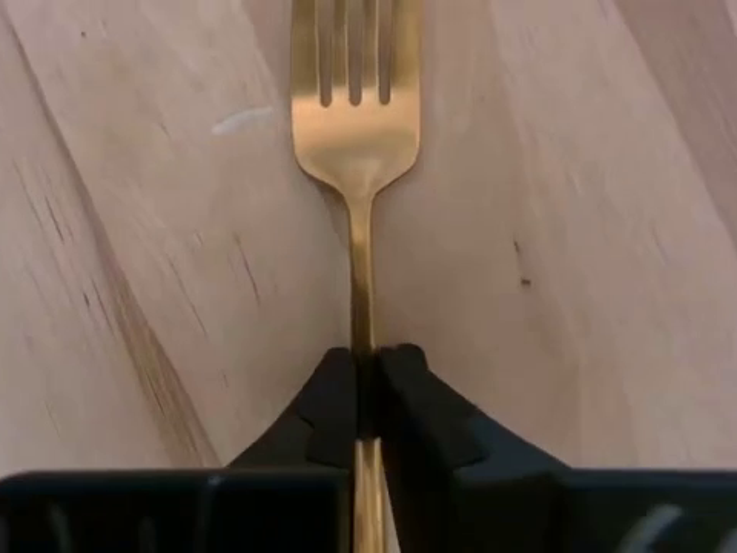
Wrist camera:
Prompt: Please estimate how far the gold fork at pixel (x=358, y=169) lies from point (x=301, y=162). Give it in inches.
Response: roughly 0.4 inches

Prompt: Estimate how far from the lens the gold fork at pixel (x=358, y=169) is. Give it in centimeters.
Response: Roughly 9.3 centimeters.

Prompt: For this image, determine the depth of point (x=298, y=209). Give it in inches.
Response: 3.8 inches, roughly.

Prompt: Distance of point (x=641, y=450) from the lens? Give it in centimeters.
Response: Point (x=641, y=450) sits about 10.8 centimeters away.

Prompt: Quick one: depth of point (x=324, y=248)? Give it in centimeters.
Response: Maybe 9.7 centimeters.

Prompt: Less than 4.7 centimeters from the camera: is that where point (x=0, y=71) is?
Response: No.

